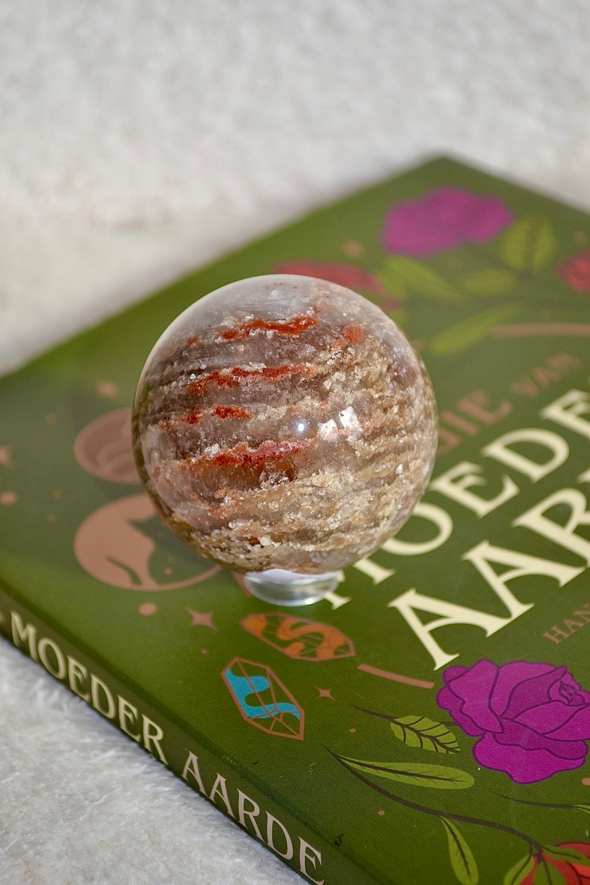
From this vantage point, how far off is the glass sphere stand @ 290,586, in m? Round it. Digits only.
0.36
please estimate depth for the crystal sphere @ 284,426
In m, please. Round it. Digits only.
0.32
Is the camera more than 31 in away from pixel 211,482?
no
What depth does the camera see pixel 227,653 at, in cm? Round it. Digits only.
35
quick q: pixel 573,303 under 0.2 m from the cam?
no
